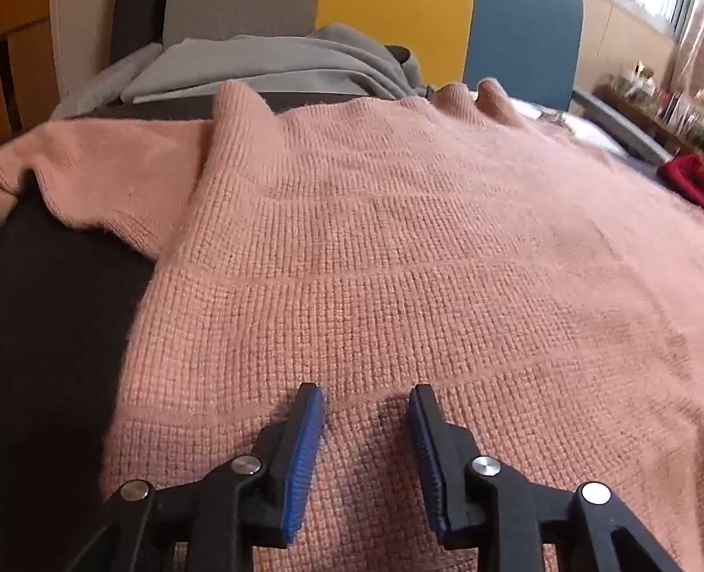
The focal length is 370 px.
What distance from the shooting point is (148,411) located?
0.109 m

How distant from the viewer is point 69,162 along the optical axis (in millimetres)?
217

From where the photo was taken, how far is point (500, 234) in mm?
203

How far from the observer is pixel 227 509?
63 millimetres

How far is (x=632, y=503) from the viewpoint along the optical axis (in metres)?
0.098

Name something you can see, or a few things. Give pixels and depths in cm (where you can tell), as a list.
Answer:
- pink knitted sweater [433, 260]: 18.0 cm
- red garment [698, 181]

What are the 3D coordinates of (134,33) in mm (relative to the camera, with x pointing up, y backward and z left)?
(665, -691, 579)

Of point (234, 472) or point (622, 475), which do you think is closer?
point (234, 472)

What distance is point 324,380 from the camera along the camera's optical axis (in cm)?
13.2

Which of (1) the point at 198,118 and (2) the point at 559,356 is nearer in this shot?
(2) the point at 559,356

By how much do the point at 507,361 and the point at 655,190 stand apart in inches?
15.24

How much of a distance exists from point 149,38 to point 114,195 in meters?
0.857

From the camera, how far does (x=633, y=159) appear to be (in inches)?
17.67

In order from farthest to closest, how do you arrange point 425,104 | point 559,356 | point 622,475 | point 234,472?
point 425,104 > point 559,356 > point 622,475 > point 234,472

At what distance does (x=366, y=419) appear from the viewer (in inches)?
4.83

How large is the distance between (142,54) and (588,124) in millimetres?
1100

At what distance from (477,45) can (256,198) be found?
34.75 inches

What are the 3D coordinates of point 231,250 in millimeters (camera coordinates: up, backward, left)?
(17, -169, 57)
